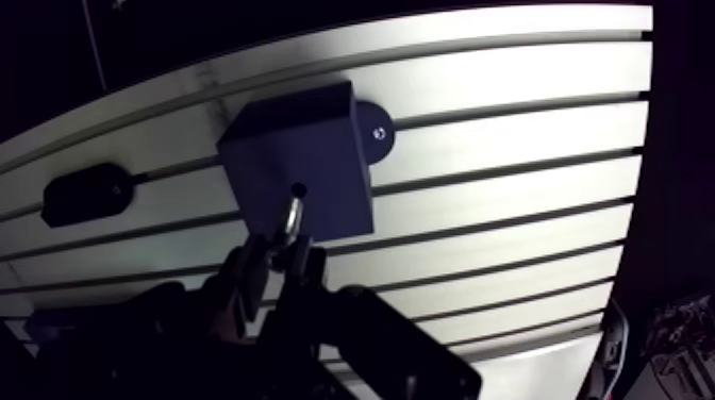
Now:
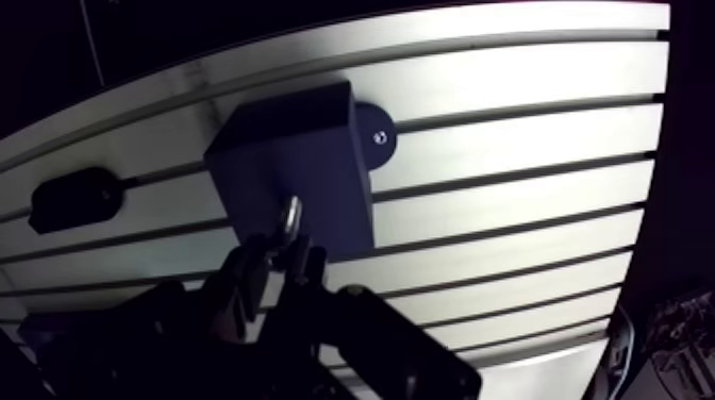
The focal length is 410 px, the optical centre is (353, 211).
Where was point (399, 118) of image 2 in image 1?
[397, 116]
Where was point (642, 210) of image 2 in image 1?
[631, 204]
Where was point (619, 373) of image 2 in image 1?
[615, 368]
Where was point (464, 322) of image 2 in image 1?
[461, 315]
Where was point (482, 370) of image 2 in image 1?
[477, 364]
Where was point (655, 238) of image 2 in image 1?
[653, 242]
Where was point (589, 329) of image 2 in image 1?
[584, 322]
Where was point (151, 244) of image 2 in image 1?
[160, 238]
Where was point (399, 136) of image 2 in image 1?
[397, 133]
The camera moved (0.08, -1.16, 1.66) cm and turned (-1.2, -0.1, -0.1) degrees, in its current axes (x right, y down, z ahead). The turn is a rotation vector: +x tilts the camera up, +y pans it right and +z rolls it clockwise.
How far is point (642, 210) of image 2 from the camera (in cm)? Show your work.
In image 1: (631, 204)
Lens distortion: too large to triangulate
Depth by eye ≈ 29.9 cm
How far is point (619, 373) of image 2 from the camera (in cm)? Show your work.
In image 1: (615, 368)
Lens distortion: too large to triangulate
Depth by eye ≈ 40.0 cm
